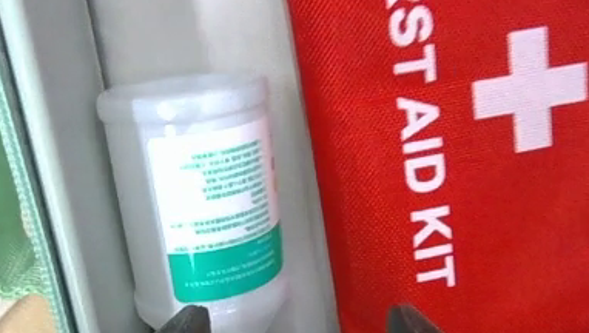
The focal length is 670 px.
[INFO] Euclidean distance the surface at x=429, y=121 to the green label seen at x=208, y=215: 7.3 cm
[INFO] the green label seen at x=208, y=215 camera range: 17.2 cm
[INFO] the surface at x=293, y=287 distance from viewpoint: 22.2 cm
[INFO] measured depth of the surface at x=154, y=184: 16.7 cm
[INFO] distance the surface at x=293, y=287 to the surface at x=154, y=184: 7.4 cm
